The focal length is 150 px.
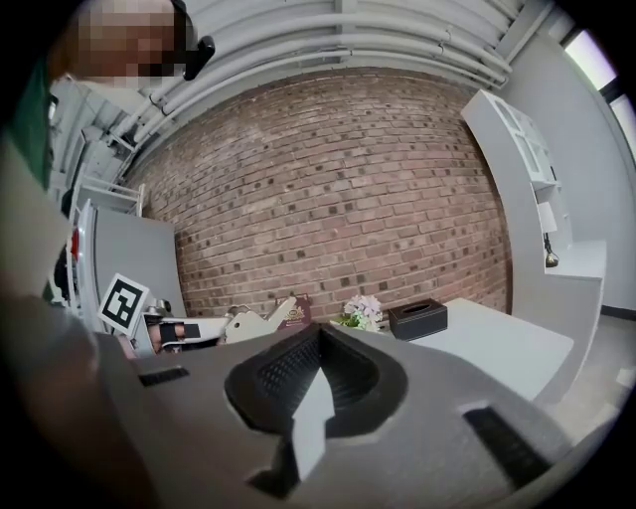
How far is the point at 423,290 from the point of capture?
66.8 centimetres

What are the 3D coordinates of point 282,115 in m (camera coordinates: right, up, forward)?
(-0.244, 0.869, 0.763)

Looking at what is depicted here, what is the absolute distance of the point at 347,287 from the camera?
0.703 meters

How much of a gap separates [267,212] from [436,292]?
98.8 cm

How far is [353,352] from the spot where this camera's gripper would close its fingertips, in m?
0.044

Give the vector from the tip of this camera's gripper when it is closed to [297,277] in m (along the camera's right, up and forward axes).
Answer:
(-0.106, -0.083, 0.619)

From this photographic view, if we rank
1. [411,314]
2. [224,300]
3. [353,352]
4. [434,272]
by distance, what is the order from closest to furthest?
[353,352], [411,314], [434,272], [224,300]

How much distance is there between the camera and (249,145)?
0.773 meters

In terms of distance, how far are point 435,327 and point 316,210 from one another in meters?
0.719

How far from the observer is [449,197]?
667 mm

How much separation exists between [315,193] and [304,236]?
0.736 feet

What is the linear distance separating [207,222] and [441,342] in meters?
1.272

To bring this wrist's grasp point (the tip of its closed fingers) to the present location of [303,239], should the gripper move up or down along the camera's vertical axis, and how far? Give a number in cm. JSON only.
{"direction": "up", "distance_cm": 10.8}

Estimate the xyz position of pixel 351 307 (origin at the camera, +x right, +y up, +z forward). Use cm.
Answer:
(12.0, -22.4, 55.7)

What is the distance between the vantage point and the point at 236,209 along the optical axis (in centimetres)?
76.6

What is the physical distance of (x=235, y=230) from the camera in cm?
76.2

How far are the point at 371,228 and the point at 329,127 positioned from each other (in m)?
0.640

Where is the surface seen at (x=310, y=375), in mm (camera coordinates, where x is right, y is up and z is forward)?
(-7, -88, 88)

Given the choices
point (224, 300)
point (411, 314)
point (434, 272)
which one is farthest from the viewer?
point (224, 300)

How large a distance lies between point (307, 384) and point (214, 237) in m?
0.941

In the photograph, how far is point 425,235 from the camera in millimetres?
677

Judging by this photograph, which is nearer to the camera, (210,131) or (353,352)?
(353,352)

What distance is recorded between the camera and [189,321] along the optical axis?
143 millimetres

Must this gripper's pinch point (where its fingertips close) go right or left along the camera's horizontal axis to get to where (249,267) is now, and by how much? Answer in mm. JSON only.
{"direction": "left", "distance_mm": 366}

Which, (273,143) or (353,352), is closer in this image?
(353,352)

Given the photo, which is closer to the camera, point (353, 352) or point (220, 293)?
point (353, 352)

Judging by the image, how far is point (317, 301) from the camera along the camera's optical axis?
0.713 metres
